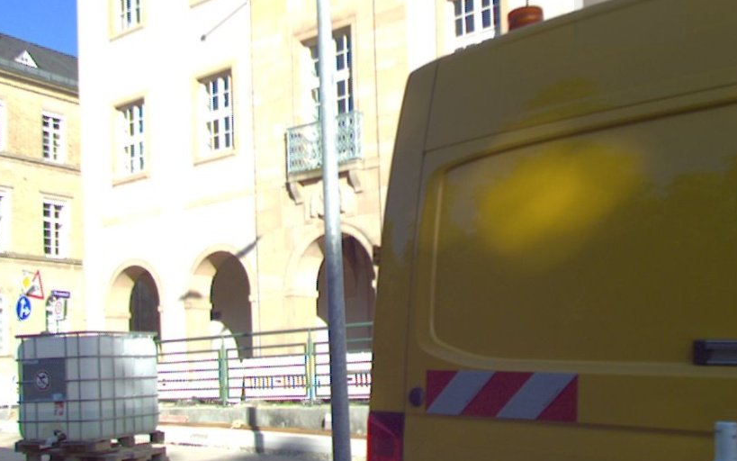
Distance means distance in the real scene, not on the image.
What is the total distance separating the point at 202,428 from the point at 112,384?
246 inches

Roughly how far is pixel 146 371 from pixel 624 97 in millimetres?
7465

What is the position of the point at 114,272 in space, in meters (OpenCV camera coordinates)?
(-7.07, 1.17, 24.65)

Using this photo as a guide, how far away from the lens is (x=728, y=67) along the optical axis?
99.3 inches

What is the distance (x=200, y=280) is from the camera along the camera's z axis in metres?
22.9

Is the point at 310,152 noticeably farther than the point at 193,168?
No

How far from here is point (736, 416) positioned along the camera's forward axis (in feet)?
7.55

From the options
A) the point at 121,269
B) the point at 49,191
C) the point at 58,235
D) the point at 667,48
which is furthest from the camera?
the point at 58,235

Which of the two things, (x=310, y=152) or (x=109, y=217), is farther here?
(x=109, y=217)

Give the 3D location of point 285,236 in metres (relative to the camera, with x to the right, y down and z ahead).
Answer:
(-1.94, 0.17, 20.81)

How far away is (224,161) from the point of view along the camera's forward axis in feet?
73.6

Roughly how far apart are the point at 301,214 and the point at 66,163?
23.1 metres

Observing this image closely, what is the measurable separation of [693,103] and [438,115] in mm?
877

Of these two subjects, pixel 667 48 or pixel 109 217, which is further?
pixel 109 217

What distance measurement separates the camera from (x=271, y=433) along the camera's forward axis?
1366cm

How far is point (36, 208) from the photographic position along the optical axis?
38.6 meters

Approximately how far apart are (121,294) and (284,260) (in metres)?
6.61

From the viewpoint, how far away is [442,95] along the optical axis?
3.18 m

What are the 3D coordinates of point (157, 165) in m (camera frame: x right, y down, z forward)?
(-5.64, -1.63, 23.96)

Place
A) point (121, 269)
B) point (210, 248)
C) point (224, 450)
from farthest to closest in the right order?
point (121, 269) > point (210, 248) > point (224, 450)

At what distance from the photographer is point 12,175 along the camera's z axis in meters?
37.8

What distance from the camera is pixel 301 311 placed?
2069 cm

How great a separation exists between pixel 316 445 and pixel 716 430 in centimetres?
1080
